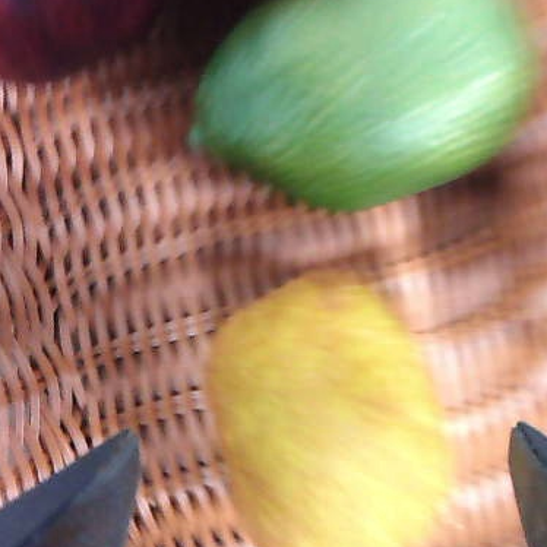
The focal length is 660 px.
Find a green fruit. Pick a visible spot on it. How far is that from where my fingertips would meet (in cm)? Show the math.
Where the fingertips would meet: pixel (332, 445), depth ≈ 12.3 cm
Green fruit: pixel (379, 79), depth ≈ 14.8 cm
Forward = object depth - fingertip depth = 14.8 - 12.3 = 2.5 cm
Right of the fingertips ≈ 1.1 cm
Down from the fingertips ≈ -7.6 cm
Total distance = √(forward² + right² + down²) = √(2.5² + 1.1² + (-7.6)²) = 8.1 cm
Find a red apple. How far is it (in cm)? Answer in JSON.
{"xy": [28, 6], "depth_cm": 14.5}
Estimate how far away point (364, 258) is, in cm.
19.6
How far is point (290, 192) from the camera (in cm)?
16.7
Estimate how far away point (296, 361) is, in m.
0.152
